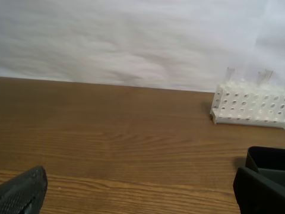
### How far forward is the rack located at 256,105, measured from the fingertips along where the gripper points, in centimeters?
33.2

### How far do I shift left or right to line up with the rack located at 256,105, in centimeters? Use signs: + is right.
25.9

